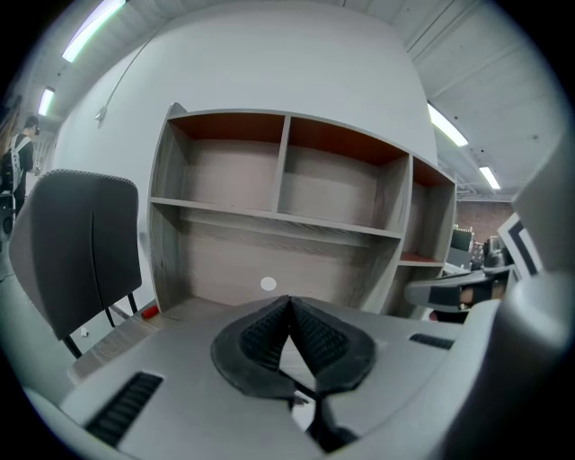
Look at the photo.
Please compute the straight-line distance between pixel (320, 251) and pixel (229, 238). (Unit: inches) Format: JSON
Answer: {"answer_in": 10.8}
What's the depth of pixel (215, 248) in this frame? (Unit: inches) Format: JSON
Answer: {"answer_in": 15.4}
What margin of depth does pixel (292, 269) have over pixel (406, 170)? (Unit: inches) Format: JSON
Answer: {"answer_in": 5.9}
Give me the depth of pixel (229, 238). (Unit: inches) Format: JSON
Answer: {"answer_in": 15.2}
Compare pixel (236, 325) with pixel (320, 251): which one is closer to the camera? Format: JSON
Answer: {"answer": "pixel (236, 325)"}
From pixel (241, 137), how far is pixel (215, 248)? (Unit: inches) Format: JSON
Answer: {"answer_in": 13.4}
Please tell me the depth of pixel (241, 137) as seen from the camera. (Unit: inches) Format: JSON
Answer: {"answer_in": 13.0}
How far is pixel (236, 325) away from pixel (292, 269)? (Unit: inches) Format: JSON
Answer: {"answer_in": 14.0}
